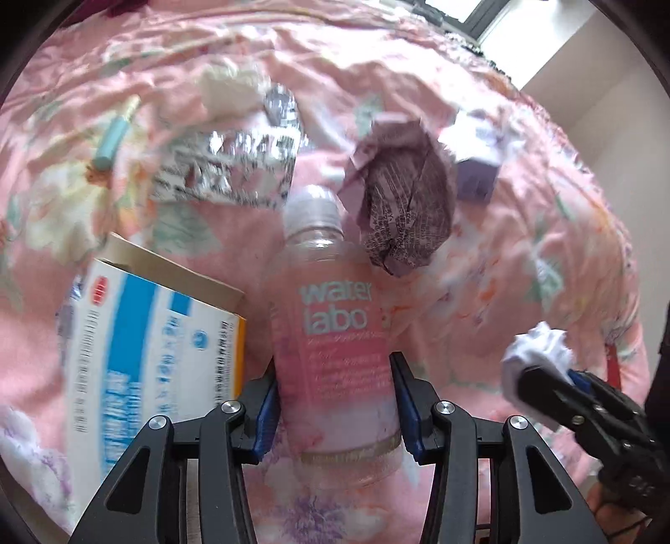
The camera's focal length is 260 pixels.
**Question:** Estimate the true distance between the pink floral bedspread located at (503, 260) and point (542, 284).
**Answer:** I get 66 millimeters.

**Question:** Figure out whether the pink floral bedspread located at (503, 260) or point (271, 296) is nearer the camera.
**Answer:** The closer one is point (271, 296).

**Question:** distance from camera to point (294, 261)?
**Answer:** About 99 millimeters from the camera.

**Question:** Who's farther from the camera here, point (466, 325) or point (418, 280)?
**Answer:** Point (466, 325), by depth.

